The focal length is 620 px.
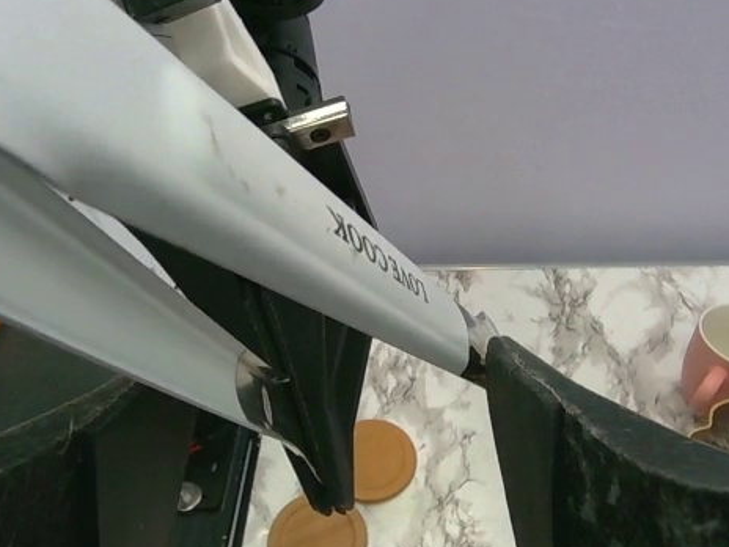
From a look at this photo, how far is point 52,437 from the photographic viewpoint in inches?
3.82

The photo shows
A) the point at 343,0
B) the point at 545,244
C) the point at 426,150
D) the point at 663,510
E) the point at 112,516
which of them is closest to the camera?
the point at 663,510

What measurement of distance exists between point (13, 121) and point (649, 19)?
700mm

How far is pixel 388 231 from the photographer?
32.94 inches

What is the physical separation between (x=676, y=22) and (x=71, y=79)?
0.705 meters

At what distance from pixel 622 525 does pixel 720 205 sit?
32.66 inches

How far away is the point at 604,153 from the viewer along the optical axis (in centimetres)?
74.2

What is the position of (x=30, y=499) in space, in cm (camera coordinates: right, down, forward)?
(-4.7, 3.2, 8.6)

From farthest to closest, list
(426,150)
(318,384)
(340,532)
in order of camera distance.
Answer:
(426,150)
(340,532)
(318,384)

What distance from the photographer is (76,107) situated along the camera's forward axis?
74 mm

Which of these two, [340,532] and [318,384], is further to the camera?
[340,532]

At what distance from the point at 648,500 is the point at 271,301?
5.22 inches

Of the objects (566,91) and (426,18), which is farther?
(566,91)

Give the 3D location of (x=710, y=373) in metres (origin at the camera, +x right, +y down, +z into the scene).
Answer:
(0.319, 0.092, 0.563)

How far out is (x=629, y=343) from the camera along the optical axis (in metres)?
0.706

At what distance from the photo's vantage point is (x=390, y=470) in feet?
1.978

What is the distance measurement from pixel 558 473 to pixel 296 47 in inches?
7.64

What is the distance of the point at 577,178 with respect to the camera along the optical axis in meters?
0.766

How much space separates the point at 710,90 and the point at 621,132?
0.102m

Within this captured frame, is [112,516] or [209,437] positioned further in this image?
[209,437]

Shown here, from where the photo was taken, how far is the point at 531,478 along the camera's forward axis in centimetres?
11.8

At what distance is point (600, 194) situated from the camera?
2.562ft

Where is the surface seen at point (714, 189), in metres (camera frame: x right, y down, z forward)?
(0.441, -0.106, 0.770)
